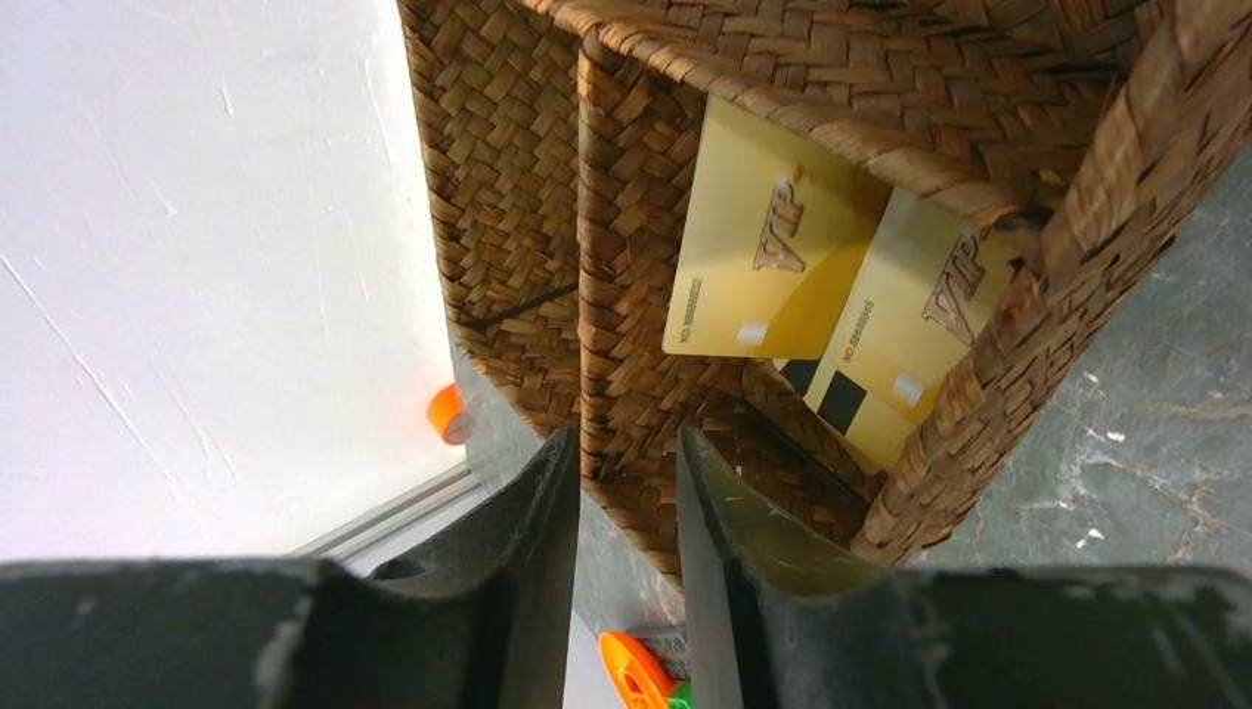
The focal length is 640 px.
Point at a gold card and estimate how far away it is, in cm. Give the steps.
Position in the image: (784, 213)
Edges: (687, 225), (863, 258)
Size in the image = √((863 - 687)² + (258 - 225)²) = 179 px
Real size ≈ 5.3 cm
Distance = focal length · real size / size in the image = 640 · 5.3 / 179 = 18.9 cm
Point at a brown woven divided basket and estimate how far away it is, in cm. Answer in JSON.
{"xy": [1050, 111], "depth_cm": 10.7}
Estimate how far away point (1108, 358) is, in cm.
14.8
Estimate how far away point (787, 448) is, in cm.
24.2
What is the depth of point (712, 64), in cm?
10.8
